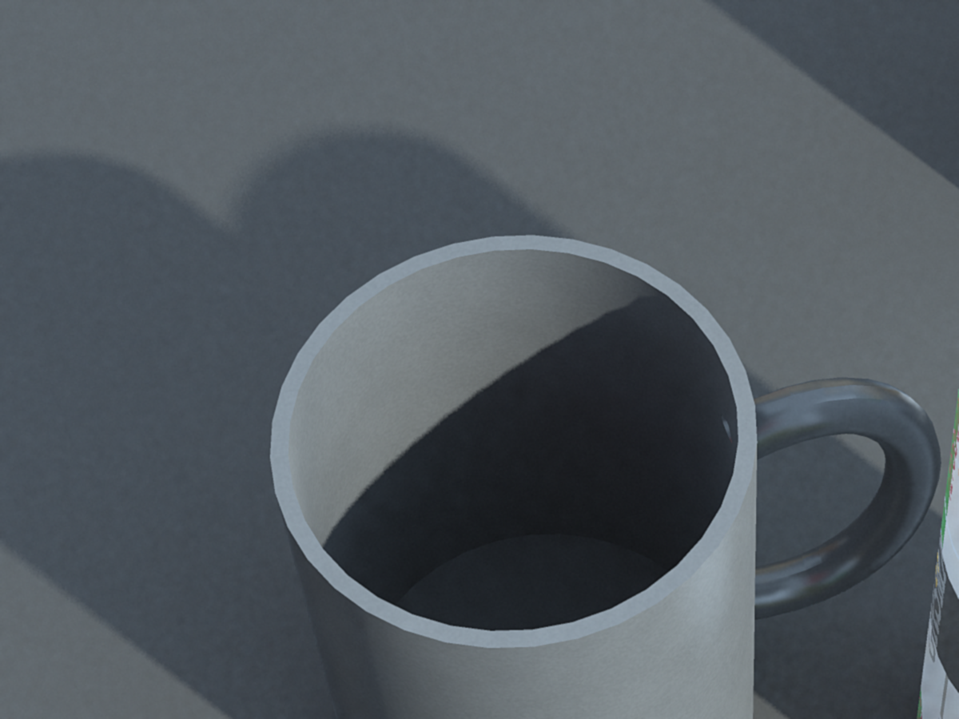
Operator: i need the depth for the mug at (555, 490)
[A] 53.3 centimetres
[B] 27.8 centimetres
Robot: A
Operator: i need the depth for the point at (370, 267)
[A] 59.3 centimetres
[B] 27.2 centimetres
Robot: A
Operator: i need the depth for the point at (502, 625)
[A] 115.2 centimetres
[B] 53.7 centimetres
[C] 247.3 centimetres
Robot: B
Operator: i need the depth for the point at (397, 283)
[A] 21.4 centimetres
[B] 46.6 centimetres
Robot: B
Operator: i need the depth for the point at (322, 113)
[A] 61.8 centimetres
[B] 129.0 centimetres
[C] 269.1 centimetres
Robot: A
